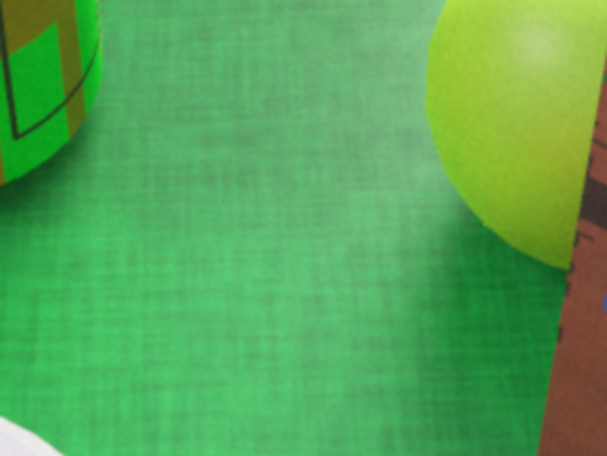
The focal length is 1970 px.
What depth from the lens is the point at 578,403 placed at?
38.6 cm

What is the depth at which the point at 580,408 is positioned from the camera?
38.7 cm

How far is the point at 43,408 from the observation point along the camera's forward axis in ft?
1.383

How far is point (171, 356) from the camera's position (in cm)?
43.1

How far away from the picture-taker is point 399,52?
0.493m

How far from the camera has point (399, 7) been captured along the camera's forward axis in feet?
1.654

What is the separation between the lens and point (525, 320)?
0.439 m

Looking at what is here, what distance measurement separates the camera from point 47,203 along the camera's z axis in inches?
18.09
